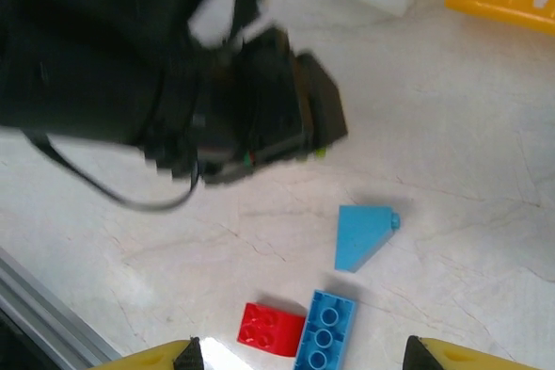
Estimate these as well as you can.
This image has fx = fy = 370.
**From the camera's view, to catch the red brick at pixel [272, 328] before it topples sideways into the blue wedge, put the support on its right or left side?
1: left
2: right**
2

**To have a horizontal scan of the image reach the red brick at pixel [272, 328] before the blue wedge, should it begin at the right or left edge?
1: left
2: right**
1

